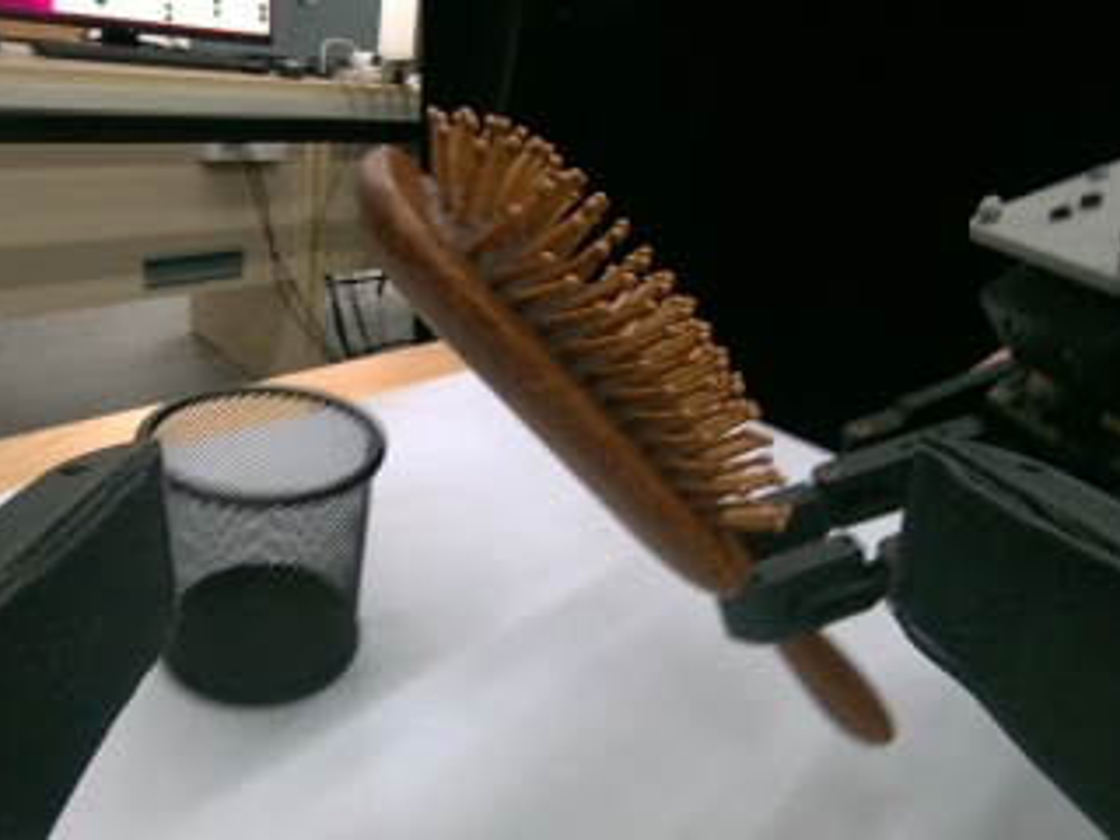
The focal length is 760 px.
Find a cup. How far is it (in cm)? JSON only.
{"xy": [267, 540], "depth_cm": 25.8}
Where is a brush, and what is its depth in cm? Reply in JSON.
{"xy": [586, 372], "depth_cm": 16.4}
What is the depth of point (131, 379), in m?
1.863
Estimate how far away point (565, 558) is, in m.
0.400
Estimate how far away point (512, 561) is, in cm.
39.3
